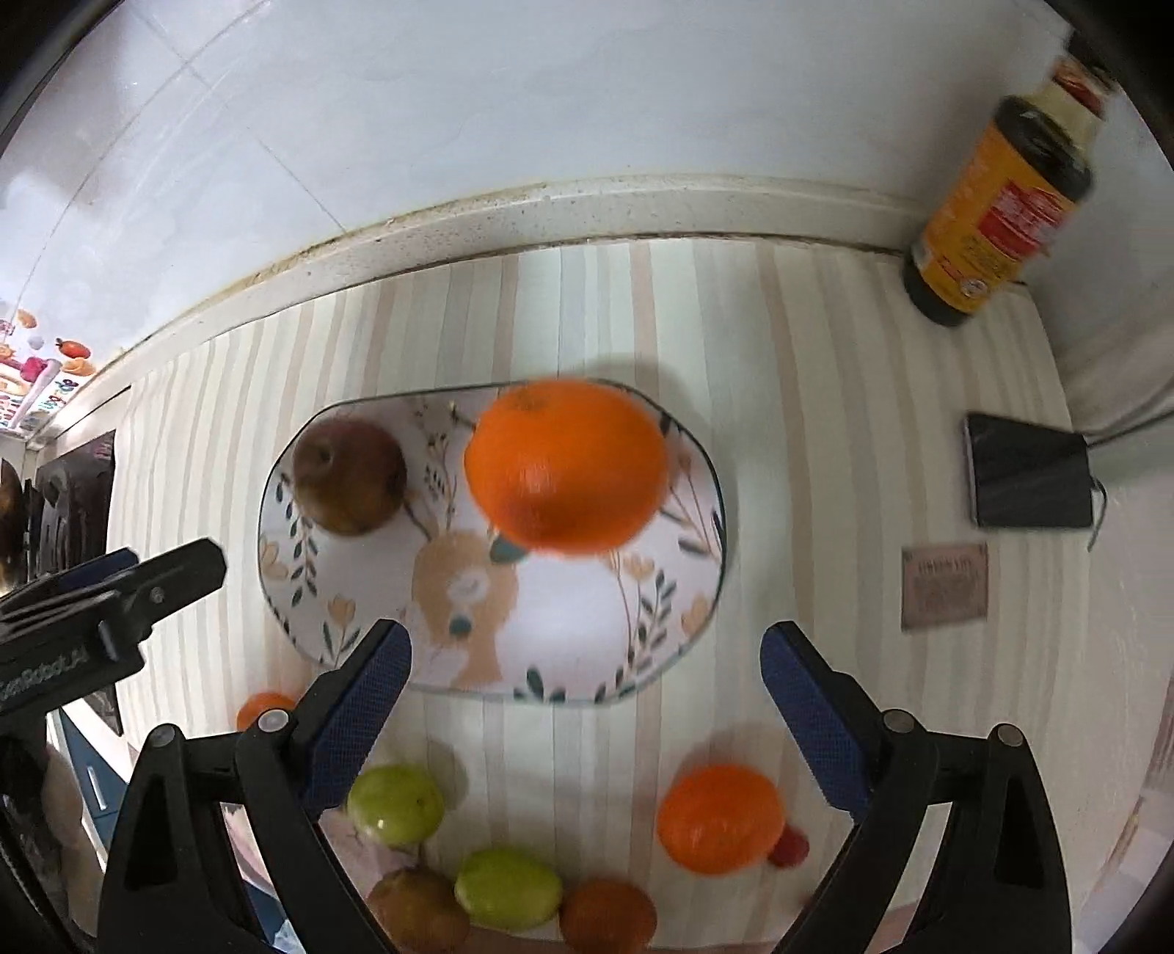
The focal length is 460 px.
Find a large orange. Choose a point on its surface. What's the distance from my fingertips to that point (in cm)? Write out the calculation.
Where the fingertips would meet: pixel (588, 623), depth: about 12.9 cm
Large orange: pixel (564, 461), depth: about 16.3 cm
Ahead = object depth - fingertip depth = 16.3 - 12.9 = 3.4 cm
Right of the fingertips: about -0.8 cm
Down from the fingertips: about -5.0 cm
Straight-line distance = sqrt(ahead^2 + right^2 + down^2) = sqrt(3.4^2 + (-0.8)^2 + (-5.0)^2) = 6.1 cm
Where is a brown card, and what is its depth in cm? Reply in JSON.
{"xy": [943, 581], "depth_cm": 19.9}
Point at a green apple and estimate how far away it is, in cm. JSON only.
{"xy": [393, 803], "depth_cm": 18.4}
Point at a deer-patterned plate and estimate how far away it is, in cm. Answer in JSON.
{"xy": [495, 617], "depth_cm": 22.6}
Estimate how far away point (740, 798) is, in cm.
16.3
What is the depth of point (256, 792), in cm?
4.5
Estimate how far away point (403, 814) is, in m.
0.183
